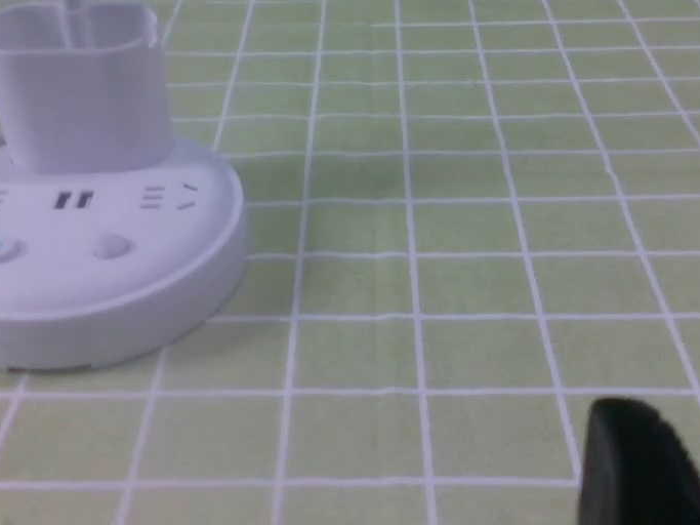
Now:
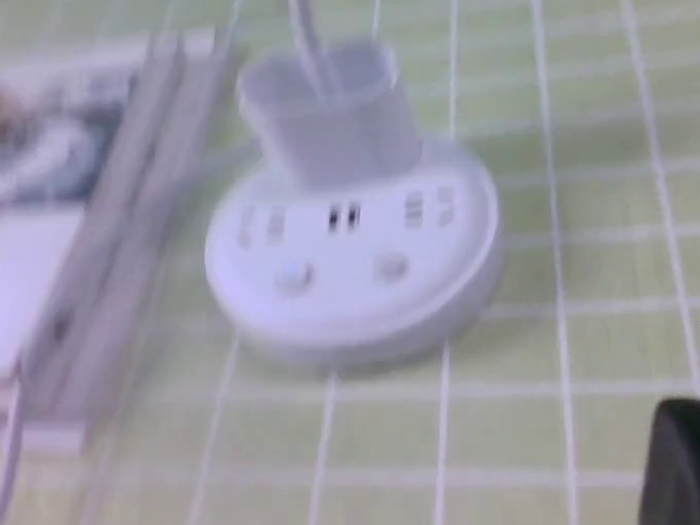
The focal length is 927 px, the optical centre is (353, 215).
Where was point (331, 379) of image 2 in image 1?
[23, 378]
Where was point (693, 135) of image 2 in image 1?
[446, 179]
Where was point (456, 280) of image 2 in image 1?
[183, 270]
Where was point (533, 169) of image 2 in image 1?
[288, 194]
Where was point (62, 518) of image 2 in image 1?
out of view
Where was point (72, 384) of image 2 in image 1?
out of view
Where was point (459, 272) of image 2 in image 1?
[188, 262]
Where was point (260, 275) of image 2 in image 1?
out of view
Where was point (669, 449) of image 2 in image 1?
on the gripper
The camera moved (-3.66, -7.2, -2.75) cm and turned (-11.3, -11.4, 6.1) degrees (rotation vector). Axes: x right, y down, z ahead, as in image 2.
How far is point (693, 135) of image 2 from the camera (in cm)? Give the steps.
Same point in image 1: (446, 179)
Lens distortion: small
With the camera's turn undone = (446, 179) rotated by (11.3, 11.4, -6.1) degrees = (630, -35)
Parallax in y = -35 - 135 = -170 px
Pixels from centre = -35 - 215 = -250 px
Depth = (focal length * move down - pixels from centre * move ahead) / parallax = (927 * (-7.2) - (-250) * (-2.75)) / (-170) = (-6674.4 - 687.5) / (-170) = -7361.9 / (-170) = 43.3 cm
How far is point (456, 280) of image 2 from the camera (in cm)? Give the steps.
Same point in image 1: (183, 270)
Lens distortion: small
With the camera's turn undone = (183, 270) rotated by (11.3, 11.4, -6.1) degrees = (366, 94)
Parallax in y = 94 - 280 = -186 px
Pixels from centre = 94 - 215 = -121 px
Depth = (focal length * move down - pixels from centre * move ahead) / parallax = (927 * (-7.2) - (-121) * (-2.75)) / (-186) = (-6674.4 - 332.75) / (-186) = -7007.15 / (-186) = 37.7 cm
